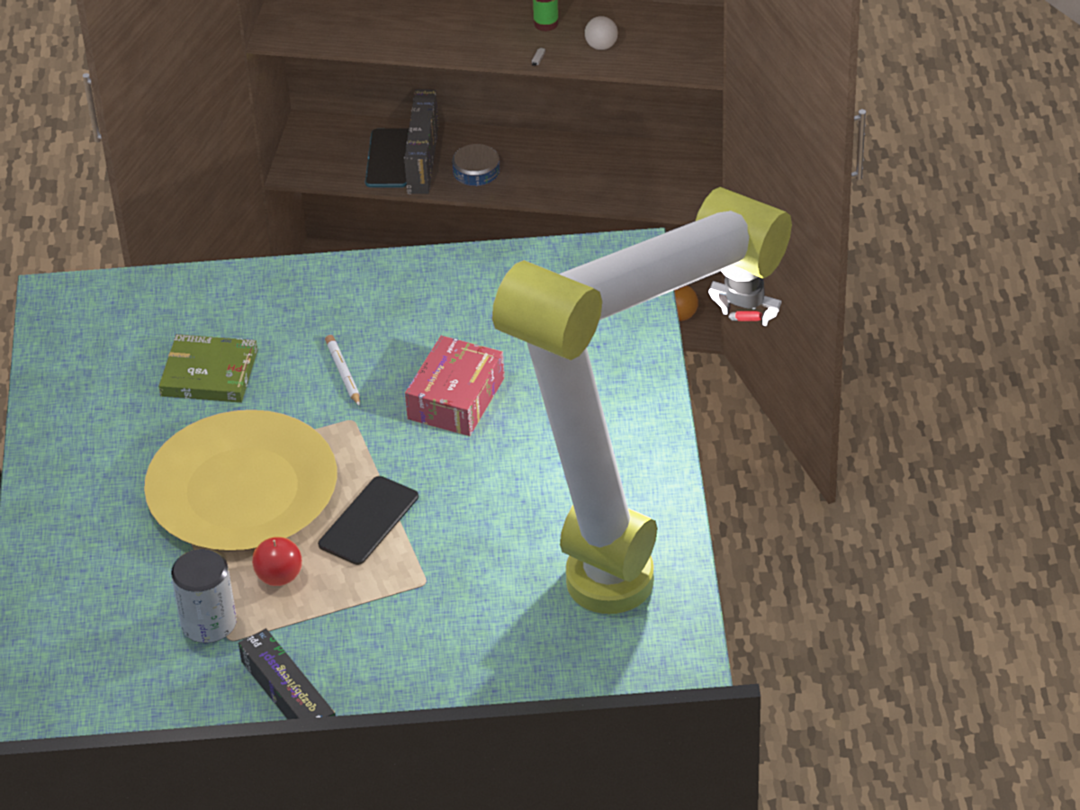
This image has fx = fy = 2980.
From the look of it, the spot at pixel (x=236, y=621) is three hundred ninety-three centimetres from the camera.
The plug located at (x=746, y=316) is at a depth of four hundred three centimetres.
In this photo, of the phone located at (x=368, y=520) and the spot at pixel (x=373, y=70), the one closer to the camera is the phone located at (x=368, y=520).
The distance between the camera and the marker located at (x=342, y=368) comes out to four hundred twenty-five centimetres.
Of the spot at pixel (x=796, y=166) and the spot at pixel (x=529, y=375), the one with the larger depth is the spot at pixel (x=796, y=166).
